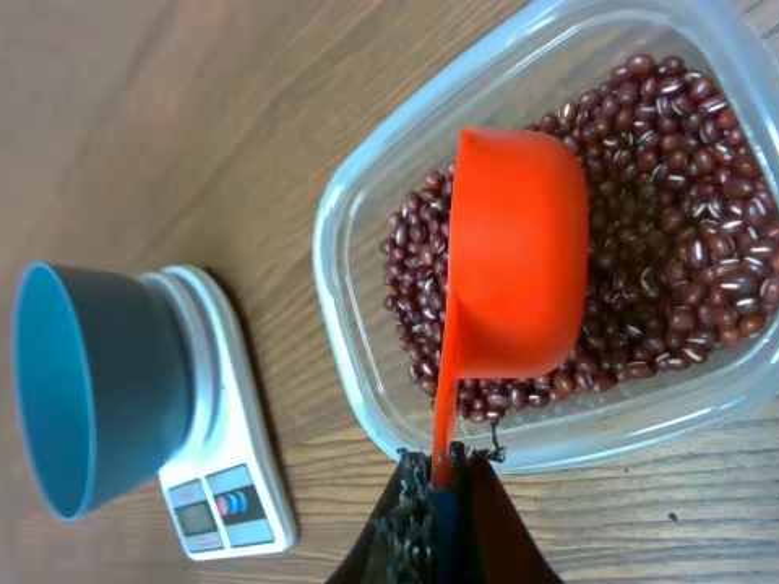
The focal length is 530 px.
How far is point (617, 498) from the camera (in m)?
0.21
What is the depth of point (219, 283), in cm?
40.0
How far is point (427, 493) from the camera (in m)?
0.07
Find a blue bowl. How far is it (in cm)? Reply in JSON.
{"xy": [104, 391], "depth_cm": 29.1}
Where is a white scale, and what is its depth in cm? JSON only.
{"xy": [224, 493], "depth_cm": 37.1}
